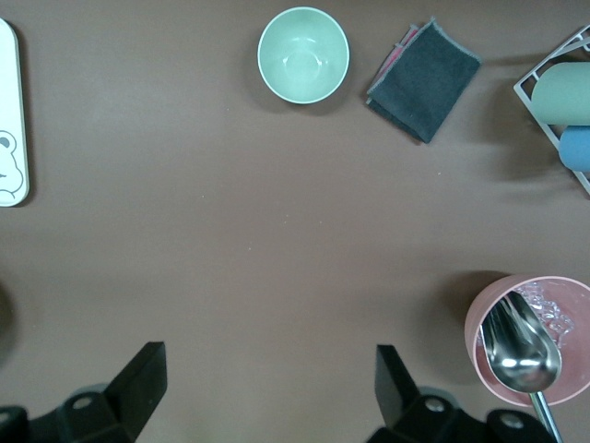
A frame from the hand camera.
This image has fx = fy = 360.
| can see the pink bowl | yes |
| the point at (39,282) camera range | 563 millimetres |
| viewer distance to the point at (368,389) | 601 millimetres |
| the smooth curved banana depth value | not in frame |
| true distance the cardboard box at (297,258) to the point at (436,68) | not found |
